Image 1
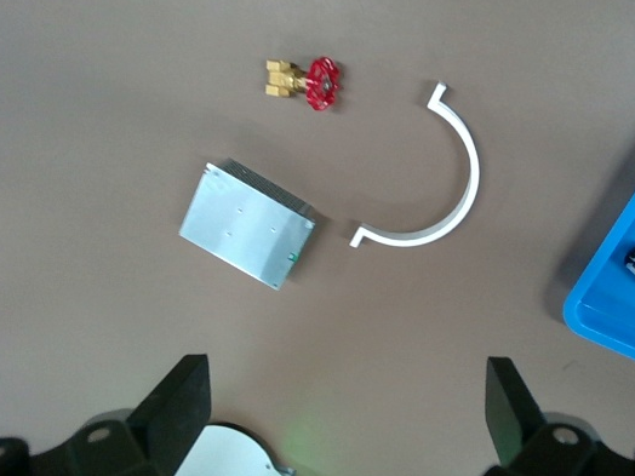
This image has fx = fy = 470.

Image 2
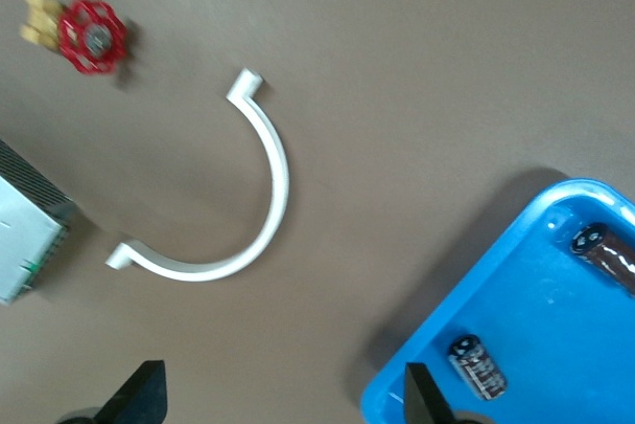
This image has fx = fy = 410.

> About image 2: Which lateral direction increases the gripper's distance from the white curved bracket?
right
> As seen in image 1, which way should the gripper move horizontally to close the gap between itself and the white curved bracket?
right
